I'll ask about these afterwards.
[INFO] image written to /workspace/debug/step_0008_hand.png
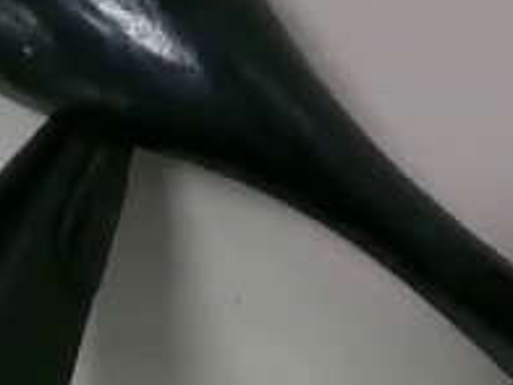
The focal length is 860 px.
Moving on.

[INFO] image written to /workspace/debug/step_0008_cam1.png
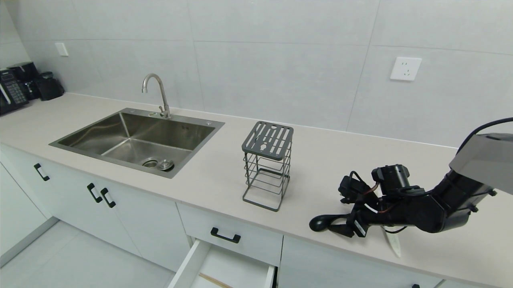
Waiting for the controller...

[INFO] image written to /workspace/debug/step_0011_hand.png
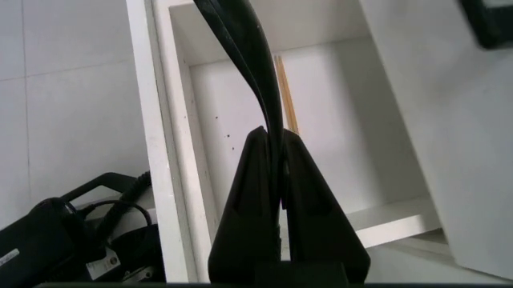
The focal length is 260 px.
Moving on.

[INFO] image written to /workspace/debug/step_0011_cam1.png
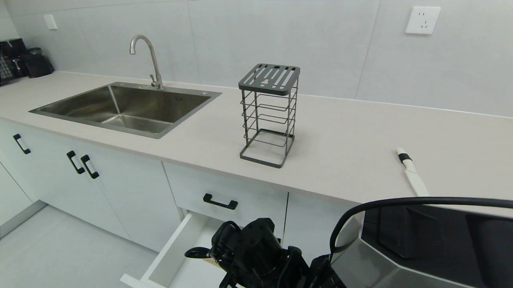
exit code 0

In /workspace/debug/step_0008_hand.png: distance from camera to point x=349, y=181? 4.3 in
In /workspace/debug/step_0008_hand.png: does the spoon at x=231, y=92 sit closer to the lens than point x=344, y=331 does Yep
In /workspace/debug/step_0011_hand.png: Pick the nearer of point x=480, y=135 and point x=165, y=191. Point x=480, y=135
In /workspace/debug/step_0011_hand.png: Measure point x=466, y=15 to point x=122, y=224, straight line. 22.3 in
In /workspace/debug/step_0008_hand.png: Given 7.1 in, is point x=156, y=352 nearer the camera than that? Yep
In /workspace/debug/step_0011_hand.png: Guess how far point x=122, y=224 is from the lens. 19.8 in
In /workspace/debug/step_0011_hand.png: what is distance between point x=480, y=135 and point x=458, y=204 2.4 in
